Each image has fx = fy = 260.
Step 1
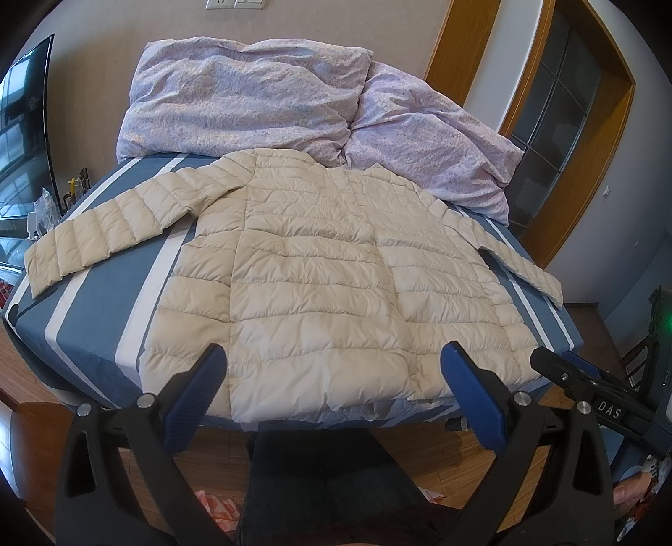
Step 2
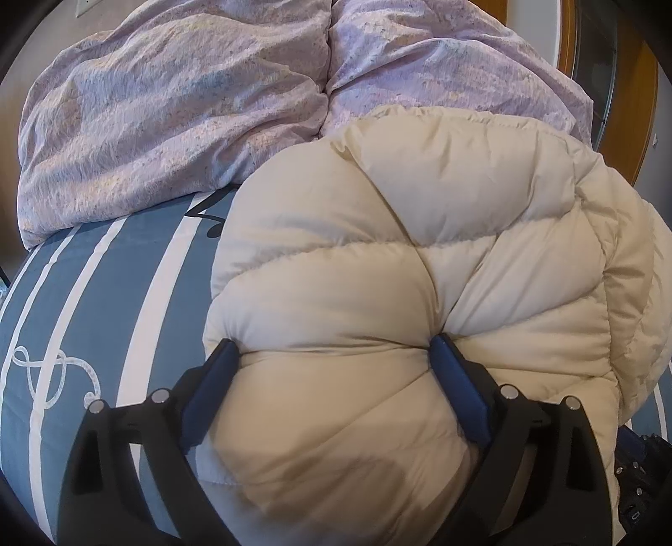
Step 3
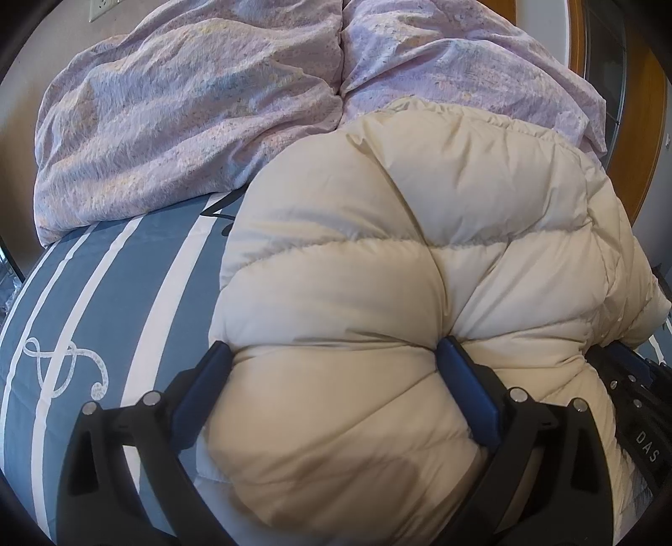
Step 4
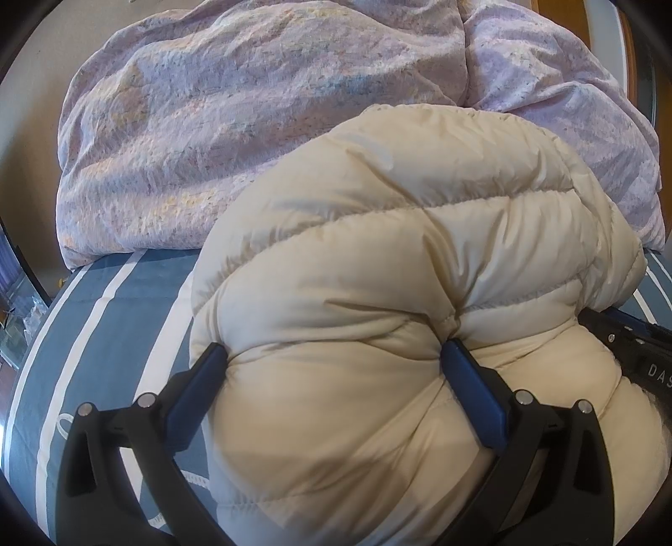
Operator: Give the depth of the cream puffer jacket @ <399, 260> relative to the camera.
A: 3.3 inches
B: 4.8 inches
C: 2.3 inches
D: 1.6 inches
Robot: A
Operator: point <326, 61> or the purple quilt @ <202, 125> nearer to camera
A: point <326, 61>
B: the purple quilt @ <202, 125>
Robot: A
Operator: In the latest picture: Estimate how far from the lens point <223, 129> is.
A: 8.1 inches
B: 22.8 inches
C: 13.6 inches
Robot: A
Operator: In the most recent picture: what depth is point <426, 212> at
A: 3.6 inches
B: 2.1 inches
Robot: A
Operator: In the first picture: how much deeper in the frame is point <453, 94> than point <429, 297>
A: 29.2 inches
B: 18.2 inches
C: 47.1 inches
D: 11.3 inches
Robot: D
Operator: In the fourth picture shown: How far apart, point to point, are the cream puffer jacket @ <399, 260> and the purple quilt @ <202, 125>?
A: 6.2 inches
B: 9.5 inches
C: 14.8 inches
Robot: B
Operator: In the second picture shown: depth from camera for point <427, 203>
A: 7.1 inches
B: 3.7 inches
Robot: B
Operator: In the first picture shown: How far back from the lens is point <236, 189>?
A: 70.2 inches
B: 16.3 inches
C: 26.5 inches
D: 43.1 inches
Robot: B
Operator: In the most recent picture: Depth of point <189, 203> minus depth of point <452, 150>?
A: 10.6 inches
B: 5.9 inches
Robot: B
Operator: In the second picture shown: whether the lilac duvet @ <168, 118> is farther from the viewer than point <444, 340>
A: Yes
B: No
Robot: A
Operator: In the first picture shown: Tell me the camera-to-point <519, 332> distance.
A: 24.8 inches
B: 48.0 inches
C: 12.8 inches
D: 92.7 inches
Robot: C
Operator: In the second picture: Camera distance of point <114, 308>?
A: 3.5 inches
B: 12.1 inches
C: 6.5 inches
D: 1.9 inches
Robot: C
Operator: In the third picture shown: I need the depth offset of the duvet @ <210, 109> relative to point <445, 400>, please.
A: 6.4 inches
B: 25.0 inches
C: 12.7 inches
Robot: A
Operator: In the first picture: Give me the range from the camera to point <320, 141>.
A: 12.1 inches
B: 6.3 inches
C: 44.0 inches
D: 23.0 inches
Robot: D
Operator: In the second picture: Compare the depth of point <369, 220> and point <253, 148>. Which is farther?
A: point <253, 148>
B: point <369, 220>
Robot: A
